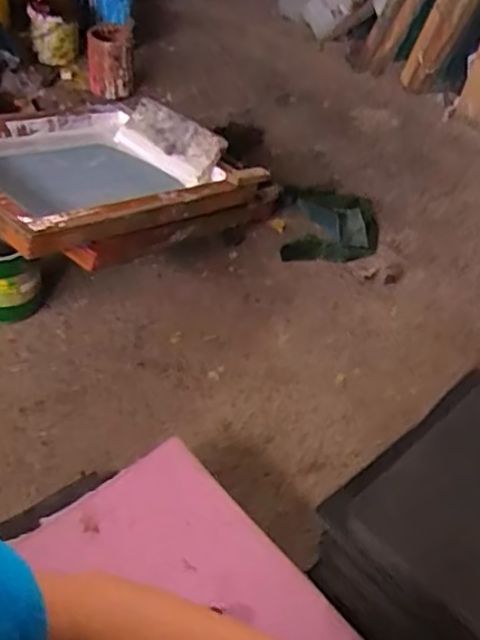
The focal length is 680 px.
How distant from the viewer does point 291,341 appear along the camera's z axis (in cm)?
104.5

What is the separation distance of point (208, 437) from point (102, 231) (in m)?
0.322

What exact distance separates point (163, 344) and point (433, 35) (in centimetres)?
113.4

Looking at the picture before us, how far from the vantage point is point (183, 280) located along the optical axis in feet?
3.726

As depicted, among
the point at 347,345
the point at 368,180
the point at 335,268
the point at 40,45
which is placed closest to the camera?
the point at 347,345

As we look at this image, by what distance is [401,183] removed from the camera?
143.3 cm

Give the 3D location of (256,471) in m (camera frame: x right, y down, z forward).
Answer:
(0.021, 0.198, 0.886)

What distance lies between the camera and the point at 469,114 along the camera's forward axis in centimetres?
167.5

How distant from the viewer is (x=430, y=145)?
1.568 m

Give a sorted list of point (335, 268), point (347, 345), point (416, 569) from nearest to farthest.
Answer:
point (416, 569)
point (347, 345)
point (335, 268)

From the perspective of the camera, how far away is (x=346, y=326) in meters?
1.087

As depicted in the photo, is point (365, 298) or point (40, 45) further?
point (40, 45)

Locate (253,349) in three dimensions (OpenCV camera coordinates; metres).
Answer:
(0.021, 0.044, 1.027)

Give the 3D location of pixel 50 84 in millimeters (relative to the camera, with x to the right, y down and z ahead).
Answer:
(-467, -580, 1682)

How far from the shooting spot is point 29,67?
1.675 meters

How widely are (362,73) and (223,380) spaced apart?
3.803 ft

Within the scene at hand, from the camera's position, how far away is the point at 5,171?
106.7cm

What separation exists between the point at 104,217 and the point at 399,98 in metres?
1.076

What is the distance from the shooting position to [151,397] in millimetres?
967

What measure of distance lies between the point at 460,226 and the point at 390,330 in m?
0.344

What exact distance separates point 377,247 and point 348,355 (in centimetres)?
30.1

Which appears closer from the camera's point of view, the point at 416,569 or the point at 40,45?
the point at 416,569

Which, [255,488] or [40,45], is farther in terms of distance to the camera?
[40,45]
